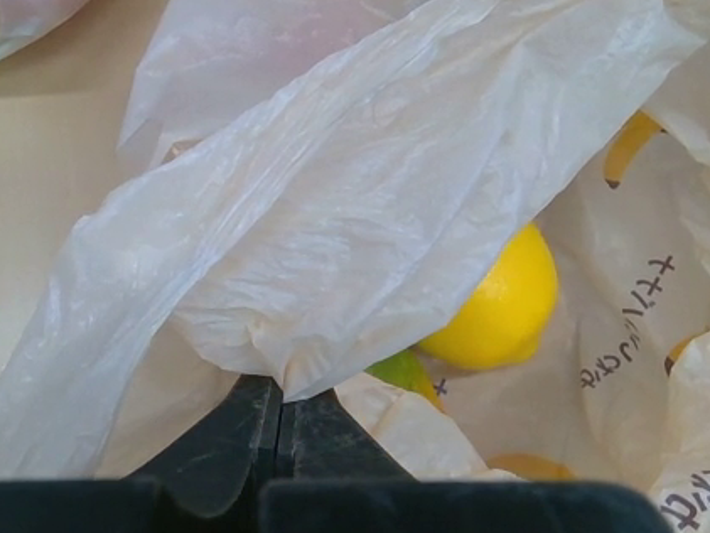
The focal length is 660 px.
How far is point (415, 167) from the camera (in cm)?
12.5
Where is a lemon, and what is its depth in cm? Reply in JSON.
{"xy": [501, 304], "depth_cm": 23.6}
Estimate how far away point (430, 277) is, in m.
0.123
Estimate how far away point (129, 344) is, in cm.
12.4
